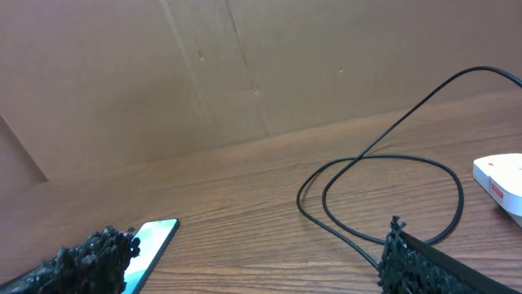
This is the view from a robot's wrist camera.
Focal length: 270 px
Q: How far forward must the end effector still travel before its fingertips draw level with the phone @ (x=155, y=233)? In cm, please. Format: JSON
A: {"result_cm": 26.3}
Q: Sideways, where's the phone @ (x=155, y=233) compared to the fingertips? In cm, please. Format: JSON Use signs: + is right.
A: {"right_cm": -17.2}
